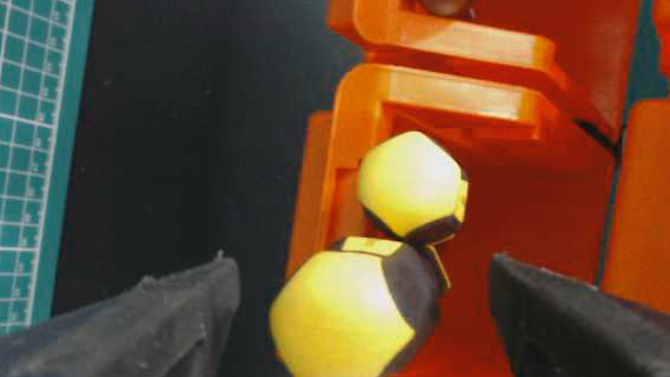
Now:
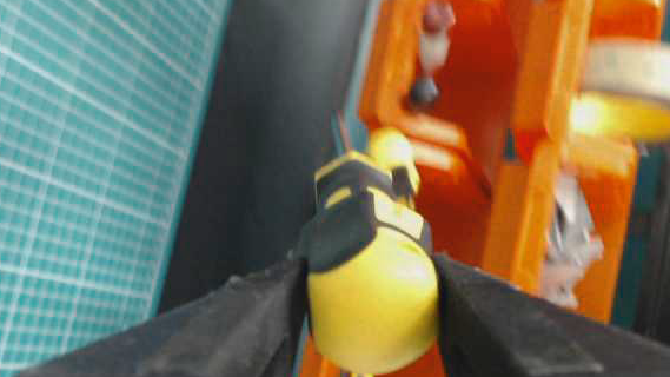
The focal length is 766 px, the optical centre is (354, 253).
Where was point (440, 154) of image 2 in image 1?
[499, 92]
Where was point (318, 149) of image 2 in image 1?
hidden
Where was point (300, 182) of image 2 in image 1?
hidden
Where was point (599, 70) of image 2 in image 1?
out of view
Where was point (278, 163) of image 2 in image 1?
[275, 110]
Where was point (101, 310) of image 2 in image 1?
out of view
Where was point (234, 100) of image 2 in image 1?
[160, 22]
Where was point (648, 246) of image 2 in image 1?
out of view
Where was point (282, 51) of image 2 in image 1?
out of view
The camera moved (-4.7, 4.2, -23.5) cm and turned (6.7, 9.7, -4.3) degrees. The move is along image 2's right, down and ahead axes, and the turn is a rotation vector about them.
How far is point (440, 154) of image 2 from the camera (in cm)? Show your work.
Match in image 1: (499, 92)
Lens distortion: small
Without the rotation = (499, 92) rotated by (-6.7, -9.7, 4.3) degrees = (374, 192)
Shift in x = 374 - 440 = -66 px
Pixels from centre = 374 - 354 = 20 px
Depth = (focal length * move right - pixels from centre * move ahead) / shift = (766 * (-4.7) - 20 * (-23.5)) / (-66) = (-3600.2 - (-470)) / (-66) = -3130.2 / (-66) = 47.4 cm
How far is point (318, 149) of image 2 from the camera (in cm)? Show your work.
Match in image 1: hidden, so can't triangulate
Estimated depth: about 73.7 cm
